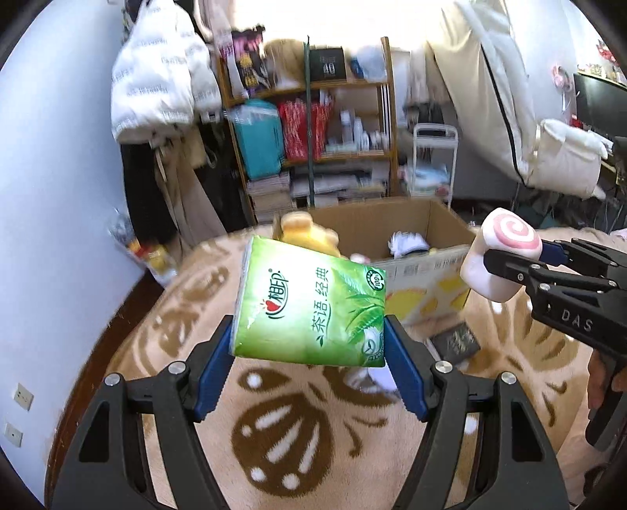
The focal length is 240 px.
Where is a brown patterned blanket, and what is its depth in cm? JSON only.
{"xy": [288, 432], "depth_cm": 19.7}
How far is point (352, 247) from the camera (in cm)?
36.5
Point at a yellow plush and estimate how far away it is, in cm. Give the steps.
Pixel: (299, 229)
Edge pixels: (281, 223), (338, 239)
Span in pixels = √((338 - 281)² + (239 - 223)²) = 59 px
Physical span ≈ 6.4 cm
Distance = focal length × physical span / span in pixels = 240 × 6.4 / 59 = 26.0 cm
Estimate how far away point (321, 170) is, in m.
1.04
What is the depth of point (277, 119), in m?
0.84
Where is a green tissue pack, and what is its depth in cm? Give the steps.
Pixel: (308, 307)
Edge pixels: (306, 364), (318, 252)
Span in pixels = √((318 - 306)² + (364 - 252)²) = 113 px
Physical span ≈ 4.8 cm
Distance = focal length × physical span / span in pixels = 240 × 4.8 / 113 = 10.2 cm
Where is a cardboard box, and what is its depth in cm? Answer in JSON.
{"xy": [425, 285], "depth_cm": 23.9}
